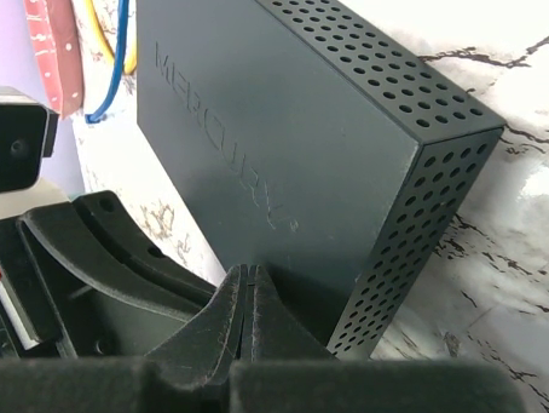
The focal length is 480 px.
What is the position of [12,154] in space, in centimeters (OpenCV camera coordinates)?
(-11.4, -2.3, 20.5)

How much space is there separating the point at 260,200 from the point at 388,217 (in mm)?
54

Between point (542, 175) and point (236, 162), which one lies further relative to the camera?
point (236, 162)

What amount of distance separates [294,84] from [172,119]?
0.09 meters

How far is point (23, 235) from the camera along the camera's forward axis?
18.2cm

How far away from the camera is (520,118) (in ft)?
0.30

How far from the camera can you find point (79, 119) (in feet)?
1.87

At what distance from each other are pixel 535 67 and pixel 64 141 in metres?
0.67

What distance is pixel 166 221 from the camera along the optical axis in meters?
0.33

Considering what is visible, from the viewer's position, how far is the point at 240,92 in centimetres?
13.6

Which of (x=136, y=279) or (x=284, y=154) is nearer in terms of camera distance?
(x=284, y=154)

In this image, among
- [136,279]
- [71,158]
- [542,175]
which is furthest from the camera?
[71,158]

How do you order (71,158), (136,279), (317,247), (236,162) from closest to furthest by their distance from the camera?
1. (317,247)
2. (236,162)
3. (136,279)
4. (71,158)

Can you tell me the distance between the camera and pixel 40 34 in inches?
22.50

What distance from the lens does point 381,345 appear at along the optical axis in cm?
14.8

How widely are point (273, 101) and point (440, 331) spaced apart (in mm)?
74

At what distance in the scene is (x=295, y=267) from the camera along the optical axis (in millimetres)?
130

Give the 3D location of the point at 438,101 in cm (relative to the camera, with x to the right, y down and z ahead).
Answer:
(3.3, -2.1, 9.6)

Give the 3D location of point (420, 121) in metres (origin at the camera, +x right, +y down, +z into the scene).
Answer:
(0.027, -0.016, 0.089)

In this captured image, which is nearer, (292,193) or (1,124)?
(292,193)

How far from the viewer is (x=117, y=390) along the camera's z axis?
0.108ft

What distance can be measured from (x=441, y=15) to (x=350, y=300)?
0.07 meters

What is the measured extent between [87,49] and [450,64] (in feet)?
1.32
